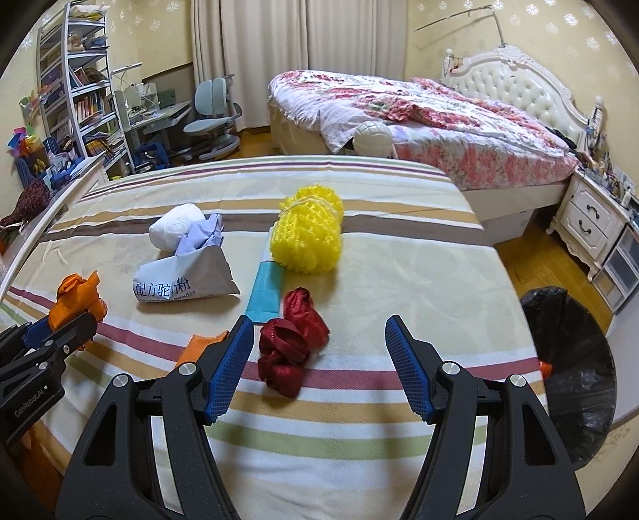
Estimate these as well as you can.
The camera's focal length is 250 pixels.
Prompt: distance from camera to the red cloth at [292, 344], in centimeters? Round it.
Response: 12 cm.

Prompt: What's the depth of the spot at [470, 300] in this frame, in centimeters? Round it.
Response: 17 cm.

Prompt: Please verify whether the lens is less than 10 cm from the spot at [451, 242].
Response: No.

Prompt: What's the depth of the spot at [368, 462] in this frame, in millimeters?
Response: 93 mm.

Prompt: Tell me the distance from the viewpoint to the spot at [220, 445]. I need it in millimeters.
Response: 97 mm.

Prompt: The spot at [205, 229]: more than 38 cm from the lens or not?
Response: No.

